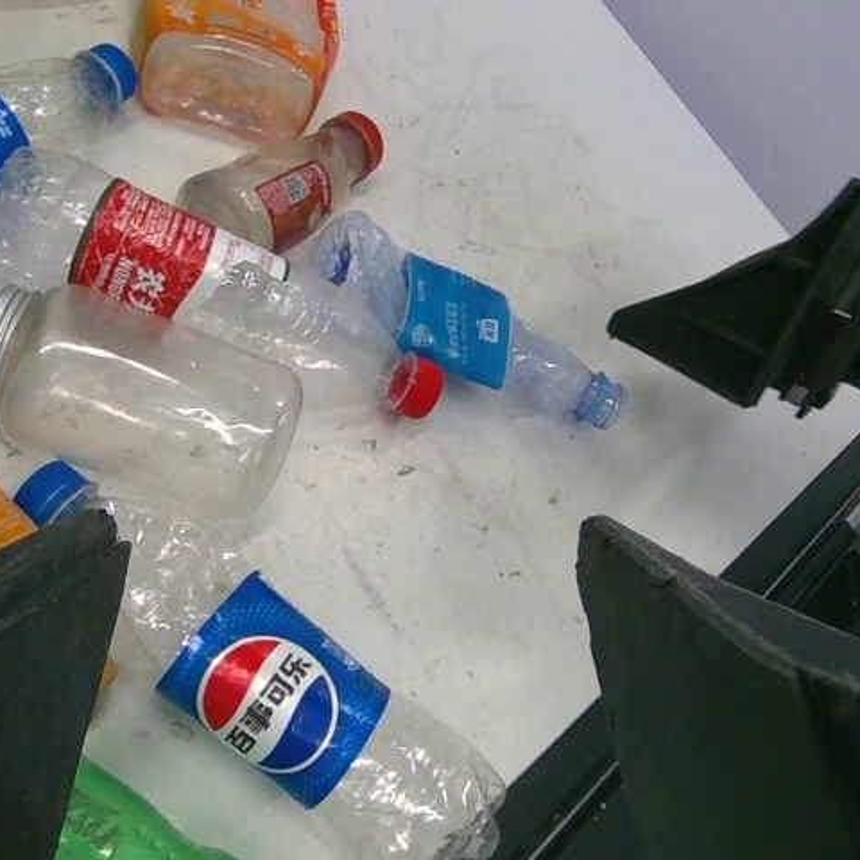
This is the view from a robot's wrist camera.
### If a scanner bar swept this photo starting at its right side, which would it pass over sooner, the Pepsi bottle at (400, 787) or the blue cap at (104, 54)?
the Pepsi bottle

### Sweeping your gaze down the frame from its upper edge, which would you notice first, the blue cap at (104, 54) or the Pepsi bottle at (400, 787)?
the blue cap

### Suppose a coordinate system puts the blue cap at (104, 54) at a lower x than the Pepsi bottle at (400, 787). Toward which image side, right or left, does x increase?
right

